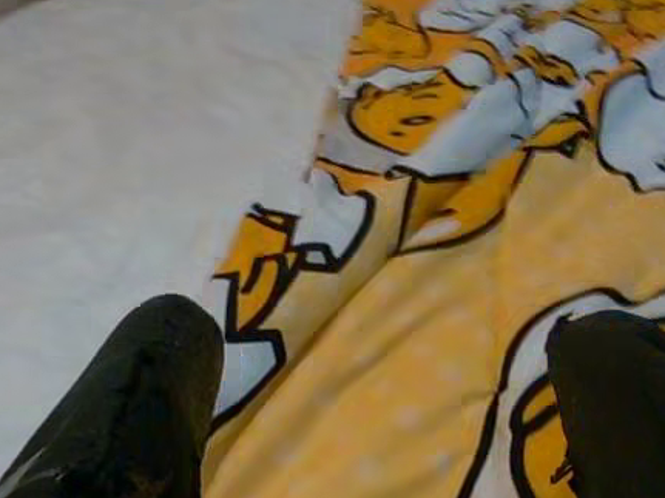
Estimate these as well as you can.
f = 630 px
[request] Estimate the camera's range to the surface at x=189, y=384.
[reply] 3.2 in
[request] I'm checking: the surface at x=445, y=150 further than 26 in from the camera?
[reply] Nope
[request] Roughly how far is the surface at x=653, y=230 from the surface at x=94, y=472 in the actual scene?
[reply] 13.6 in
